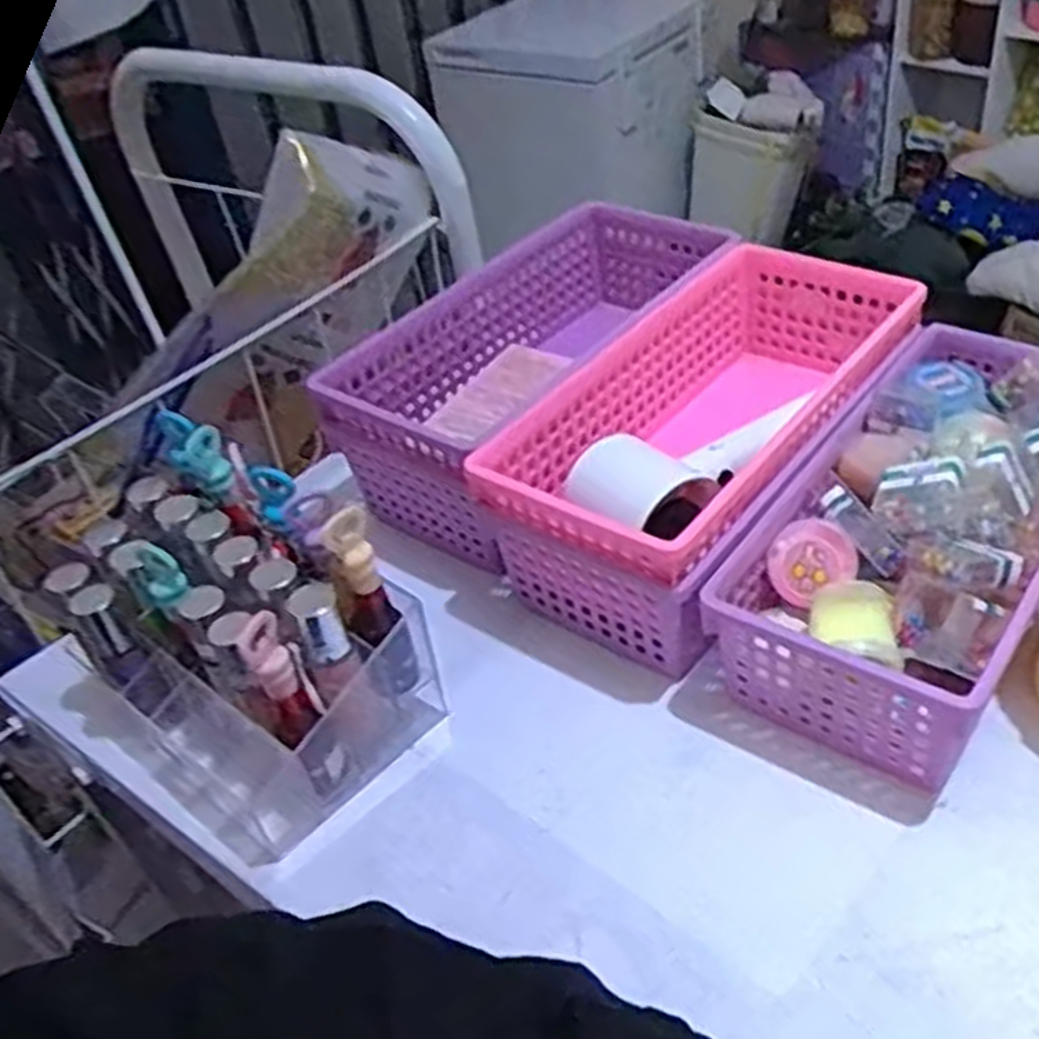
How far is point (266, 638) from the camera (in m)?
0.377
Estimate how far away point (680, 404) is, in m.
0.475
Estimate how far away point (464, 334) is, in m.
0.534
